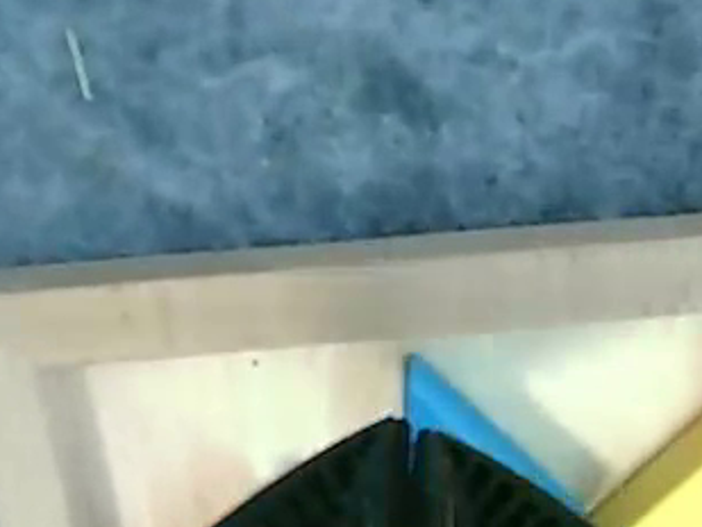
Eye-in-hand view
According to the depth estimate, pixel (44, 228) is 13 centimeters from the camera.
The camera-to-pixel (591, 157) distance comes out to 12 centimeters.
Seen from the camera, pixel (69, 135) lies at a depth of 12 centimeters.
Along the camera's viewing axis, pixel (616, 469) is 13 centimeters out.
